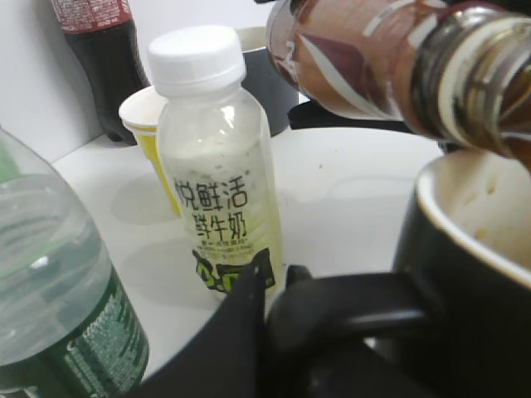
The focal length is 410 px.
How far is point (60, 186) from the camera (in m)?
0.14
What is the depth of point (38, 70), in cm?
37.4
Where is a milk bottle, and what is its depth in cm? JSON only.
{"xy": [217, 165], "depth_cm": 17.9}
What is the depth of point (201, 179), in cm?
18.2
